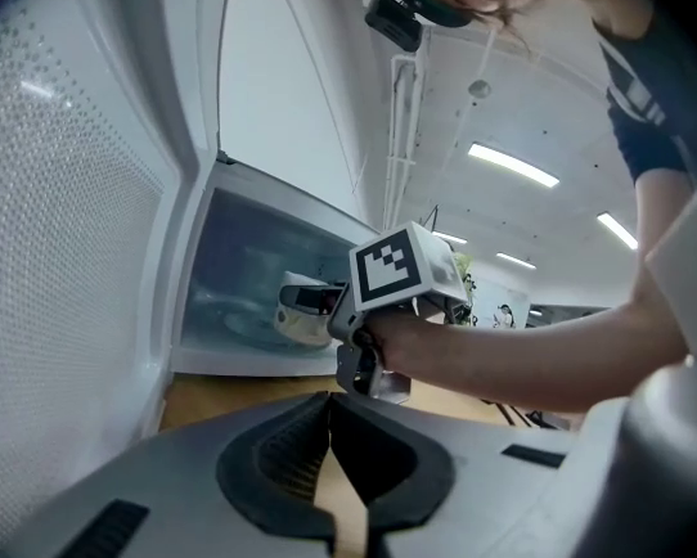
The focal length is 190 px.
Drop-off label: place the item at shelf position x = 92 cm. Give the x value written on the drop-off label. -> 92 cm
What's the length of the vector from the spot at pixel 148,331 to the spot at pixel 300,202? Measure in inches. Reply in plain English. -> approx 8.0 inches
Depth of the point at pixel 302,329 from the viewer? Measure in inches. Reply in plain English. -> It's about 10.0 inches away.
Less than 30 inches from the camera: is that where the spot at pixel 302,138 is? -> no
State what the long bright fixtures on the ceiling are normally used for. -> Lighting the room
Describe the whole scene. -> A person holds a gripper with a black-and-white square marker on it, reaching into an open white appliance that looks like a microwave. The gripper is at a pale, rounded object inside. Behind them is a white room with bright ceiling lights, and another gripper's dark jaws are in the foreground.
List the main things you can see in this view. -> Open microwave-like appliance, handheld gripper, person's arm, ceiling lights
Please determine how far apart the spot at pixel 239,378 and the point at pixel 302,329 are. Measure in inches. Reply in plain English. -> Best guess: 4.5 inches.
